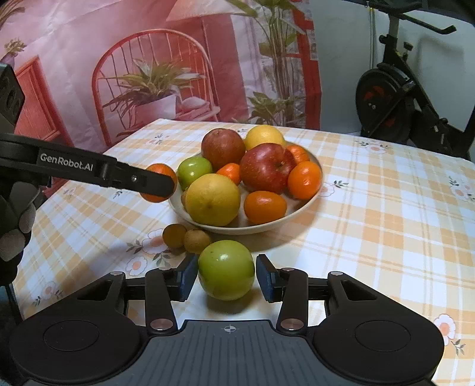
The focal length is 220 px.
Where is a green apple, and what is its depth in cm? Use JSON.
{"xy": [225, 263], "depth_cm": 12.9}
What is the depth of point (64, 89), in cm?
48.1
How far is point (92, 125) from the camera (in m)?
0.597
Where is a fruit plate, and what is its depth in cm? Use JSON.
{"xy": [241, 220], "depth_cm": 24.0}
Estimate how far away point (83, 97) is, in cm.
52.9
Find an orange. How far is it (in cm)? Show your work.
Position in the image: (263, 207)
Edges: (244, 211), (285, 200)
Apparent size = √((285 − 244)² + (211 − 200)²) = 42 px
Physical size ≈ 4.2 cm
Depth = focal length × physical size ÷ apparent size = 220 × 4.2 ÷ 42 = 22.0 cm
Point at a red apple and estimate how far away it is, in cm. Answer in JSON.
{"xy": [266, 168], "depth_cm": 22.5}
